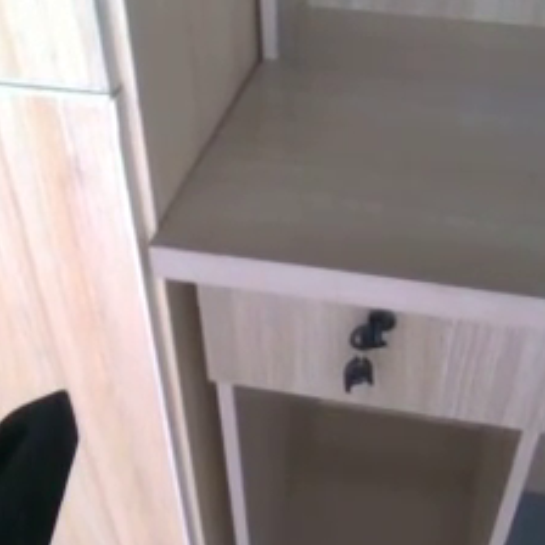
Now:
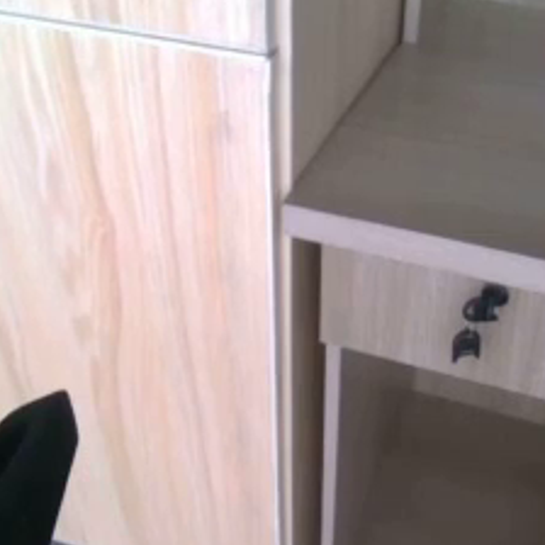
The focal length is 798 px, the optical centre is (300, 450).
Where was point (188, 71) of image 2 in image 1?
[28, 116]
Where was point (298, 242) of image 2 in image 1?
[171, 283]
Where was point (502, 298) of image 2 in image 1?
[389, 323]
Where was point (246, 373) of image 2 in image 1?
[137, 420]
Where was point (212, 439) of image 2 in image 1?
[111, 488]
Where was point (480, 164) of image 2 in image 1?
[352, 184]
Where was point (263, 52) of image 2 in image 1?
[106, 91]
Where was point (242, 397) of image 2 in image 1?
[136, 444]
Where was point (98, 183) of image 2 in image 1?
out of view
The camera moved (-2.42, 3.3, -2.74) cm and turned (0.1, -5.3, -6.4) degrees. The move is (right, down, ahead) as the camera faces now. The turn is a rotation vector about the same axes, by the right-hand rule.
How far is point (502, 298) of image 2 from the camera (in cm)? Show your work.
Same point in image 1: (389, 323)
Lens distortion: small
Corrected for the turn = (389, 323) rotated by (-0.1, 5.3, 6.4) degrees = (478, 337)
Disparity in y = 337 - 298 = 39 px
Pixels from centre = 337 - 450 = -113 px
Depth = (focal length * move down - pixels from centre * move ahead) / disparity = (798 * 3.3 - (-113) * (-2.74)) / 39 = (2633.4 - 309.62) / 39 = 2323.78 / 39 = 59.6 cm
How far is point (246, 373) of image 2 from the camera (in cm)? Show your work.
Same point in image 1: (137, 420)
Lens distortion: small
Corrected for the turn = (137, 420) rotated by (-0.1, 5.3, 6.4) degrees = (217, 408)
Disparity in y = 408 - 373 = 35 px
Pixels from centre = 408 - 450 = -42 px
Depth = (focal length * move down - pixels from centre * move ahead) / disparity = (798 * 3.3 - (-42) * (-2.74)) / 35 = (2633.4 - 115.08) / 35 = 2518.32 / 35 = 72.0 cm
